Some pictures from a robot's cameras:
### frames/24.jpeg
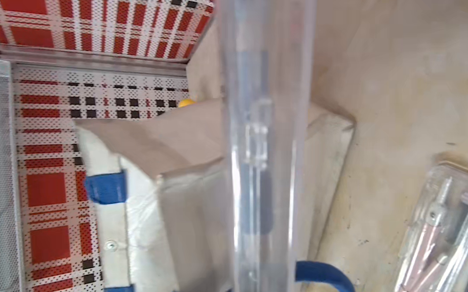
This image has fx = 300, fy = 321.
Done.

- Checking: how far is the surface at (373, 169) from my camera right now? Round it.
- 29 cm.
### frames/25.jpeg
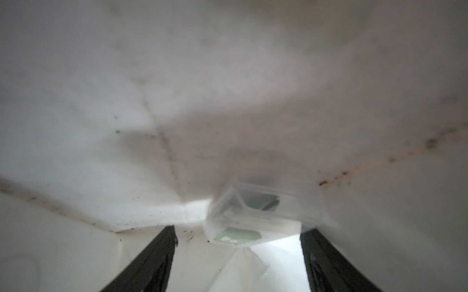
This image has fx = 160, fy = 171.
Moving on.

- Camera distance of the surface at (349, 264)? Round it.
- 7 cm.
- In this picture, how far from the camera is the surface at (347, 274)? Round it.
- 6 cm.
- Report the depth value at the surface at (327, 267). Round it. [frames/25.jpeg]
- 7 cm.
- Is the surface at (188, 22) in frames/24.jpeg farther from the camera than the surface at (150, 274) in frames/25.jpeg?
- Yes.
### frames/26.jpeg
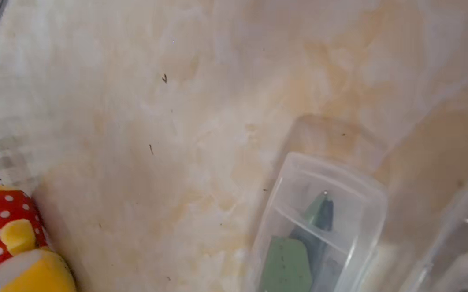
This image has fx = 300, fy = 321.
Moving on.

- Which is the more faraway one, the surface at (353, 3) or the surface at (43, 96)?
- The surface at (43, 96).
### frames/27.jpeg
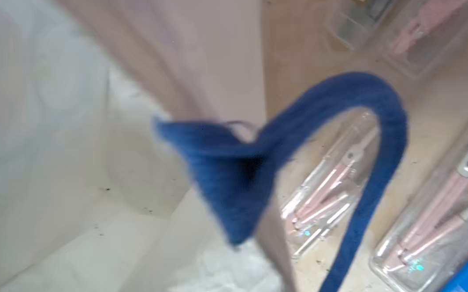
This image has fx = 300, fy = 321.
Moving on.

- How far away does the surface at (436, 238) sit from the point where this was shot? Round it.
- 21 cm.
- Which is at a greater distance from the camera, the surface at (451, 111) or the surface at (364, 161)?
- The surface at (364, 161).
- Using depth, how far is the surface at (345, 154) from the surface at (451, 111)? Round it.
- 8 cm.
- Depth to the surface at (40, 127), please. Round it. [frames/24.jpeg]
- 71 cm.
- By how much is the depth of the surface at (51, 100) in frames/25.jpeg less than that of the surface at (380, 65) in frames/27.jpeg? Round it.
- 21 cm.
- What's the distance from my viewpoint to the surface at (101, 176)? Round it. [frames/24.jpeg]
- 26 cm.
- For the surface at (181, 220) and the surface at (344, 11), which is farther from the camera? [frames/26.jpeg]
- The surface at (181, 220).
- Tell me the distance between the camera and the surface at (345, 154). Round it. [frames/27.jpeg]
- 26 cm.
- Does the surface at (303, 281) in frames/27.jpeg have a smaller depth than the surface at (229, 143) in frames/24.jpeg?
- No.
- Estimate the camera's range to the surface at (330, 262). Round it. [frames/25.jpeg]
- 7 cm.
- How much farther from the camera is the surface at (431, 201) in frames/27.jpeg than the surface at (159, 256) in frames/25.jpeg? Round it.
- 14 cm.
